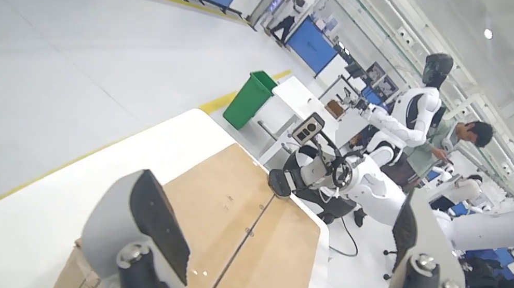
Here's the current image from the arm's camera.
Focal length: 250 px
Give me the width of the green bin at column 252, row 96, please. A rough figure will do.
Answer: The real-world width of the green bin at column 252, row 96 is close to 21 centimetres.
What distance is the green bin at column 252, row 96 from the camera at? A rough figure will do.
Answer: The distance from the camera to the green bin at column 252, row 96 is 198 centimetres.
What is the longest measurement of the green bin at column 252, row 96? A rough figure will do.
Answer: The overall length of the green bin at column 252, row 96 works out to 54 centimetres.
